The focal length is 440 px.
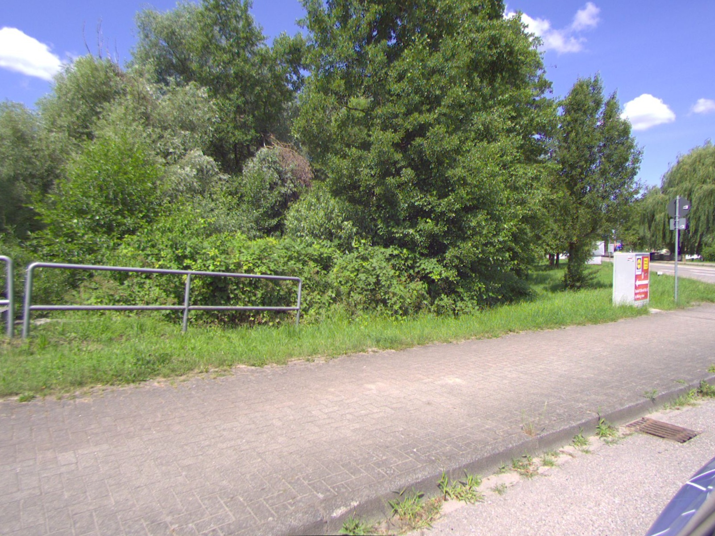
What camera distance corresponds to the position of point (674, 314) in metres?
10.9

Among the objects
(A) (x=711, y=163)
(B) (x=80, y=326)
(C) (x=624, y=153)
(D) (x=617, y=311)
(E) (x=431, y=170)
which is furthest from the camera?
(A) (x=711, y=163)

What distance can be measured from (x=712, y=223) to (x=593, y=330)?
6752cm

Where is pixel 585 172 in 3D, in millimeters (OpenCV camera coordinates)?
(10902, -4422, 21528)

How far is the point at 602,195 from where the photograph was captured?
20.4 meters

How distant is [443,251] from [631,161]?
1476 cm

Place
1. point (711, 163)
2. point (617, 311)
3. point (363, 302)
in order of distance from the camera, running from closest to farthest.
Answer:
point (363, 302) → point (617, 311) → point (711, 163)

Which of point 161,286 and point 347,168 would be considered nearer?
point 161,286

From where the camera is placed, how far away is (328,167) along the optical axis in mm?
11706

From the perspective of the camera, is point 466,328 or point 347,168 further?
point 347,168

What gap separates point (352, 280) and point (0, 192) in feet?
62.5

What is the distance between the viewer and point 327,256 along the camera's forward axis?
1097 cm

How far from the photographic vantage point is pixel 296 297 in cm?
917

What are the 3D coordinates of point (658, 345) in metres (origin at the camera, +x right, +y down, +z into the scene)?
(4.82, 1.19, 7.28)

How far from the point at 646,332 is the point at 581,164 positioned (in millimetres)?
15570

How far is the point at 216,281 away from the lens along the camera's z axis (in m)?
8.21

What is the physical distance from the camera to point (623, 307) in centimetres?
1102

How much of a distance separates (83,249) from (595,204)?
20.9 meters

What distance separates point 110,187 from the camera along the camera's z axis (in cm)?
1203

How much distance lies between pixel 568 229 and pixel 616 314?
514 inches

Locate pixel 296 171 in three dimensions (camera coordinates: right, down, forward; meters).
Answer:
(-3.76, -5.69, 26.94)

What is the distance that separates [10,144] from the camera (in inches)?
869

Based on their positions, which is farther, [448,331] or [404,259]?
[404,259]
